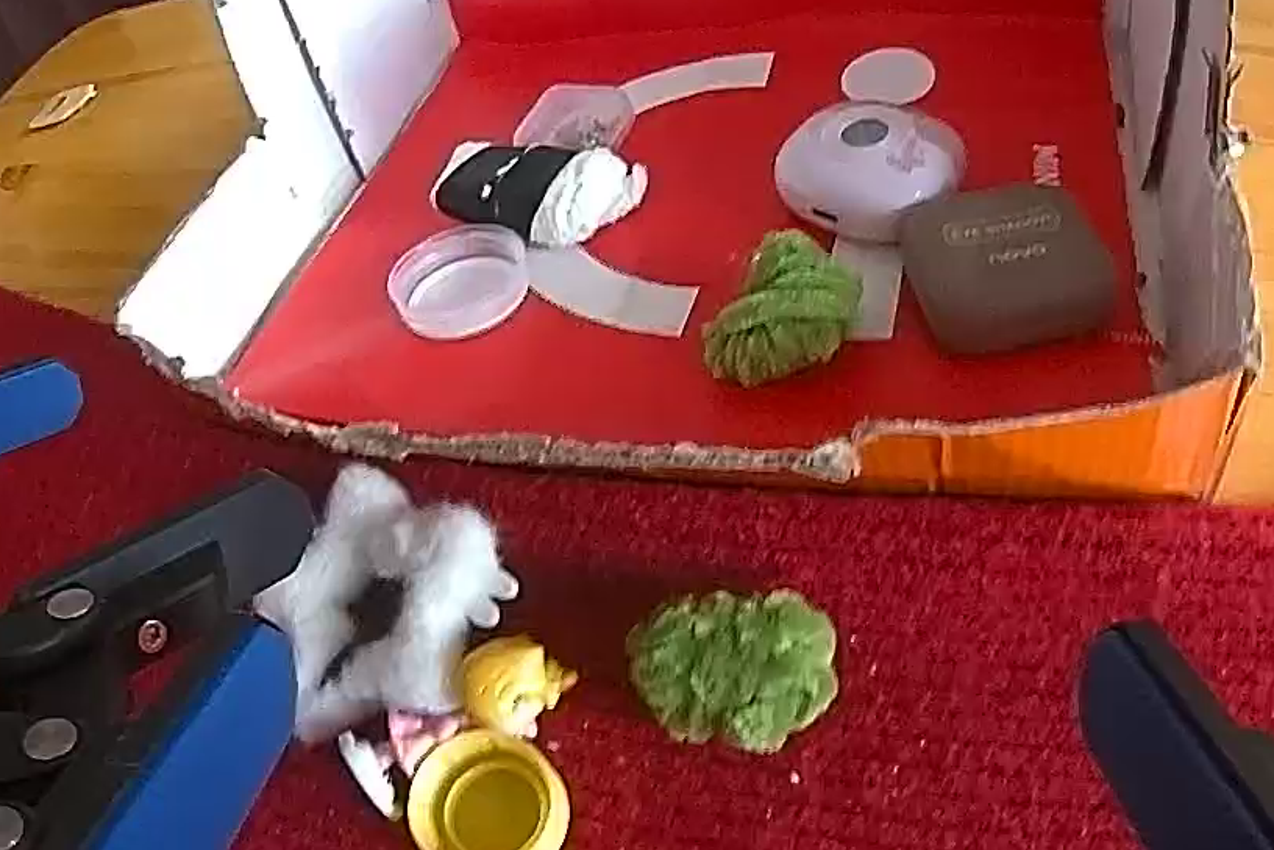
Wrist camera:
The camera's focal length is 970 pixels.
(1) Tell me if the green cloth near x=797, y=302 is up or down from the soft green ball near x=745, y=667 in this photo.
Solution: Up.
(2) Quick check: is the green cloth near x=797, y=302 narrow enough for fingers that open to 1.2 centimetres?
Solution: No.
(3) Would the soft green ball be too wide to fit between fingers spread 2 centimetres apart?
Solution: Yes.
